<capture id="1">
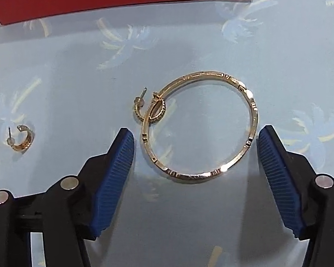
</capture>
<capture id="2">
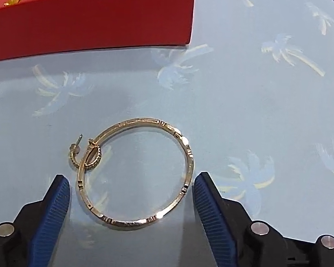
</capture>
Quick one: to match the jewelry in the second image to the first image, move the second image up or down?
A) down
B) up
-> B
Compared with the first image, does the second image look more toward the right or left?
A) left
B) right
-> B
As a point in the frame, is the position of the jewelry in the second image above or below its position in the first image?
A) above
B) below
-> B
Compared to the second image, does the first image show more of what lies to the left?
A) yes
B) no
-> A
